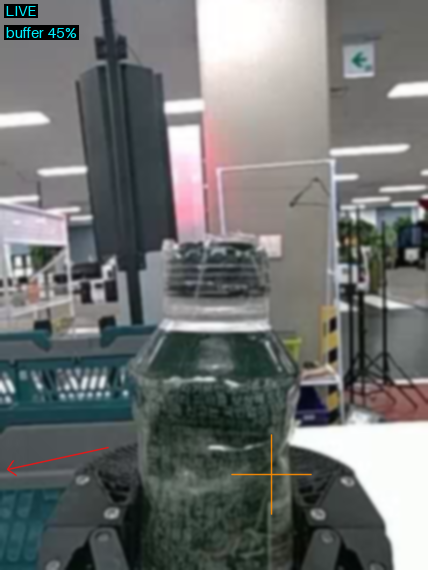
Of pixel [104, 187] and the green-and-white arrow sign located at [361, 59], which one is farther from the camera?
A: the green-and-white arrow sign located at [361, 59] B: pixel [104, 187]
A
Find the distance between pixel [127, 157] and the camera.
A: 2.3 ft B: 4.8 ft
B
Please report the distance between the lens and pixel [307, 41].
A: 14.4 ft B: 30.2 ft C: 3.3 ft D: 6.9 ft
D
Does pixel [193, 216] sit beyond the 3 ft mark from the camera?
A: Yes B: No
A
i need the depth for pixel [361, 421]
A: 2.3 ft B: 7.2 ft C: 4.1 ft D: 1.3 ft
B
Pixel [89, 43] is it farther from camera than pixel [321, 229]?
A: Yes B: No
A
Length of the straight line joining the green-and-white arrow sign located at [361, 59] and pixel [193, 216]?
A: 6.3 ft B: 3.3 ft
A
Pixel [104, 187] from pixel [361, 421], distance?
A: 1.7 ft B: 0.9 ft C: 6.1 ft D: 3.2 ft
C
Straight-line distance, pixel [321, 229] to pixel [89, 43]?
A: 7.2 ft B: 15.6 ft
A
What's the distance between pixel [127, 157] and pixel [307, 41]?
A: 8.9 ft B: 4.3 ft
B
